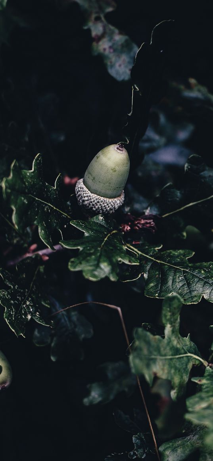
| foreground pick, point x=173, y=215 vs the acorn @ x=105, y=181 | acorn @ x=105, y=181 |
| the green oak leaf @ x=165, y=351 observed depth (cm) | 16.5 |
| extra camera distance point x=201, y=4 compared to point x=165, y=272 (cm) | 6.2 |
| est. distance the green oak leaf @ x=165, y=351 to the acorn @ x=105, y=181 (cm) | 7.0 |
| estimated 3D distance, point x=165, y=272 to point x=201, y=4 (cm) | 15.5 |
| camera depth of point x=23, y=99 (cm) | 25.7 |
